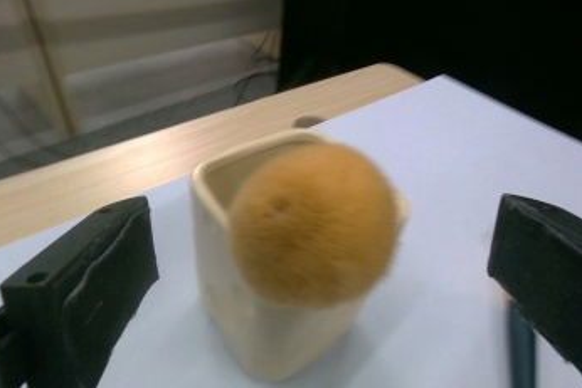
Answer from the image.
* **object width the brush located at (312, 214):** 3.9 centimeters.
